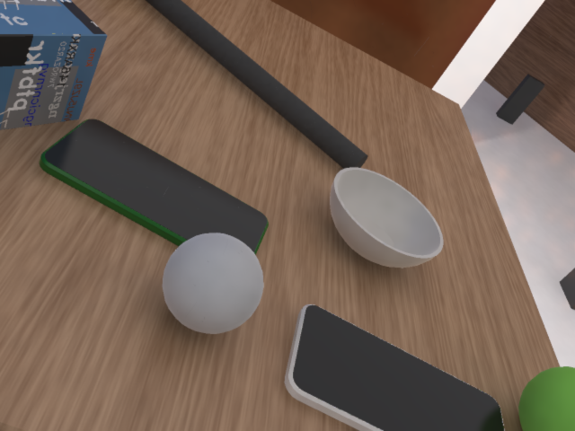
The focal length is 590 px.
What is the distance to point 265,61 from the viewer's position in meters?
0.684

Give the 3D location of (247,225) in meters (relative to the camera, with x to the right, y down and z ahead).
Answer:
(-0.029, 0.007, 0.426)

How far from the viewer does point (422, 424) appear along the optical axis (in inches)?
14.34

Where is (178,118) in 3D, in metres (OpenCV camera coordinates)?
(-0.092, -0.082, 0.503)

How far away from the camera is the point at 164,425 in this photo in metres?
0.291

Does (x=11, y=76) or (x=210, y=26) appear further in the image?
(x=210, y=26)

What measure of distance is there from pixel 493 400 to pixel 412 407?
0.080 meters

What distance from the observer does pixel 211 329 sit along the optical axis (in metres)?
0.322

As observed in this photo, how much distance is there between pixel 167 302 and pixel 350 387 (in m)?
0.123

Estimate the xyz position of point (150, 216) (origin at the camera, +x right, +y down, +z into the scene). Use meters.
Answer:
(-0.088, 0.001, 0.384)

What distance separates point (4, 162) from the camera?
0.369 meters

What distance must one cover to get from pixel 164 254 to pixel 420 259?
0.195 m

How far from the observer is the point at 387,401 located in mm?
364

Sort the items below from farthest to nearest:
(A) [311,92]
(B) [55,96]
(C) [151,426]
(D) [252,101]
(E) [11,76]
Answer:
(A) [311,92], (D) [252,101], (B) [55,96], (E) [11,76], (C) [151,426]

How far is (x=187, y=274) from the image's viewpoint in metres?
0.312

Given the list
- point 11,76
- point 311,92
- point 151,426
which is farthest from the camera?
point 311,92

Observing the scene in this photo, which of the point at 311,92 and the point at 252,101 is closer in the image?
the point at 252,101

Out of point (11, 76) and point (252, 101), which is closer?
point (11, 76)

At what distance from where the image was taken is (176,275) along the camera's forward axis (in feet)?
1.035

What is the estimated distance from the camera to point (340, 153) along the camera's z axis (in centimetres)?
56.6

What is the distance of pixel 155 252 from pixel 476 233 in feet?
1.215

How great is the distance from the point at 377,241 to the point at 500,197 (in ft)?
7.578

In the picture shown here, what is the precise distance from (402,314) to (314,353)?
113 millimetres
